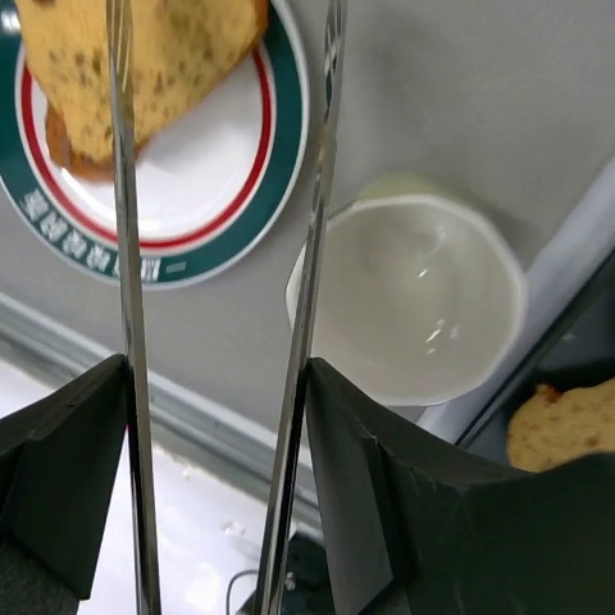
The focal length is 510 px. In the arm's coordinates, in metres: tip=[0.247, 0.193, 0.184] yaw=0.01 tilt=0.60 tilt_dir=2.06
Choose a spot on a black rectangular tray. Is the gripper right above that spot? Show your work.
Black rectangular tray: at (584, 351)
Going straight down, the gripper lands at: (304, 256)
Offset right in the image ≈ 0.152 m
Offset up in the image ≈ -0.049 m
Image right, in the arm's axes = (cos(yaw), sin(yaw)) = (cos(0.01), sin(0.01)) = (1.000, 0.010)
Image up, in the arm's axes = (-sin(yaw), cos(yaw)) = (-0.010, 1.000)
Move = offset right × image right + offset up × image up = 0.152 × (1.000, 0.010) + (-0.049) × (-0.010, 1.000) = (0.152, -0.047) m
Goal = tip + move = (0.247, 0.193) + (0.152, -0.047) = (0.399, 0.146) m
Length of the move = √(0.152² + (-0.047)²) = 0.159 m
Lined up (within 0.02 m)? 0.159 ≥ 0.02, so no
